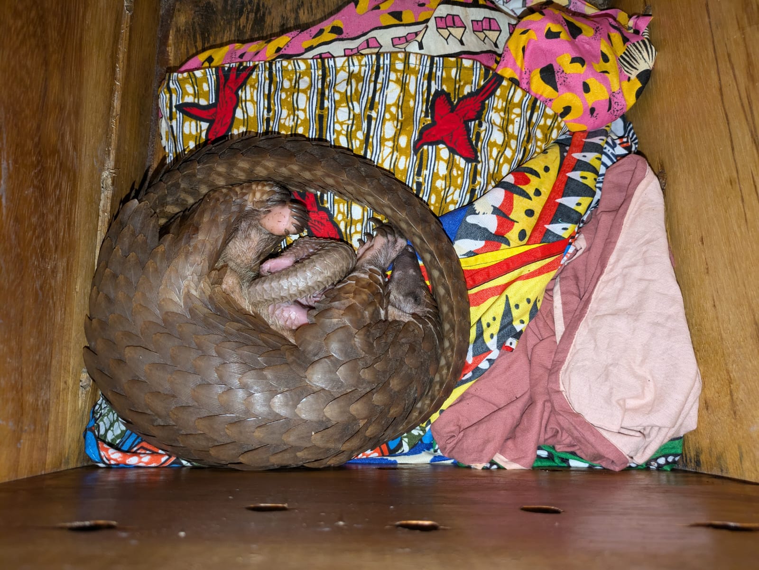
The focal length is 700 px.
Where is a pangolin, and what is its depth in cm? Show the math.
Position in the image: (233, 332)
Opposite edges: (90, 299), (467, 329)
Size in pixels = sqrt((467 - 90)^2 + (329 - 299)^2) = 378 px
Physical size ≈ 32.5 cm
Distance from the camera = focal length * physical size / size in pixels = 700 * 32.5 / 378 = 60.2 cm
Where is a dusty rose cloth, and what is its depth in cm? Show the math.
Position in the image: (594, 349)
Opposite edges: (523, 465), (662, 196)
Size in pixels = sqrt((662 - 523)^2 + (465 - 196)^2) = 303 px
Physical size ≈ 31.3 cm
Distance from the camera = focal length * physical size / size in pixels = 700 * 31.3 / 303 = 72.3 cm
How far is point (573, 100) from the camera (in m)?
0.787
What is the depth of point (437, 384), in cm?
65.9
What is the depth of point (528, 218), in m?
0.775
